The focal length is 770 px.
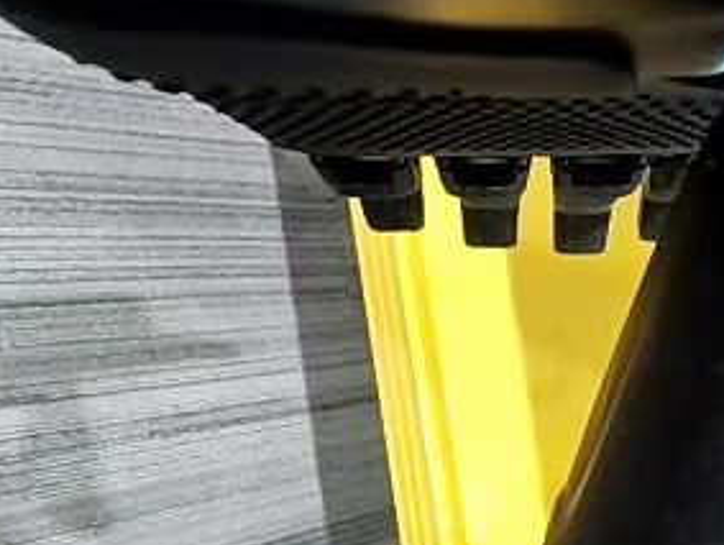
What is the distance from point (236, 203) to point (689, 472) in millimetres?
638

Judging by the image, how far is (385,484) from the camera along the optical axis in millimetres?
701

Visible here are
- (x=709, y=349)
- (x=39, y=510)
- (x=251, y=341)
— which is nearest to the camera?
(x=709, y=349)

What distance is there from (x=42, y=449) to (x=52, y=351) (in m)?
0.07

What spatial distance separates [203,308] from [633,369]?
605 millimetres

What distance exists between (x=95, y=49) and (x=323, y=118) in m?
0.02

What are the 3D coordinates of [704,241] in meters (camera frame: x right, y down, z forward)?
(0.027, -0.003, 0.059)

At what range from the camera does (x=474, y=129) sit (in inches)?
3.35

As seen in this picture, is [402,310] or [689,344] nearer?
[689,344]

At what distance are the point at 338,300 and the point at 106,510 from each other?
0.787 ft

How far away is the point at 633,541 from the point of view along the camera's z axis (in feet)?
0.21

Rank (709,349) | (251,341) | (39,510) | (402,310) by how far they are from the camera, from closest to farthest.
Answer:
1. (709,349)
2. (402,310)
3. (39,510)
4. (251,341)

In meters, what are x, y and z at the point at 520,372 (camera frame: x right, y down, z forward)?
(0.109, 0.069, 0.527)

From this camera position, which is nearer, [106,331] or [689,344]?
[689,344]

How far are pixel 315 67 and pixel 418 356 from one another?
44.1 cm

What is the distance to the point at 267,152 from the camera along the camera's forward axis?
70.1cm

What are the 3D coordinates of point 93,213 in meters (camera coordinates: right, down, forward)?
(-0.187, -0.041, 0.628)

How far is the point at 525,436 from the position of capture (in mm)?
519

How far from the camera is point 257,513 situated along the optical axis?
64.7 cm

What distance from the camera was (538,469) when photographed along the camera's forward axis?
52.0 centimetres

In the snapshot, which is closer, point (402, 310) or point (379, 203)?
point (379, 203)

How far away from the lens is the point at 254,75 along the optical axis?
0.234ft

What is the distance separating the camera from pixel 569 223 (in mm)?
155
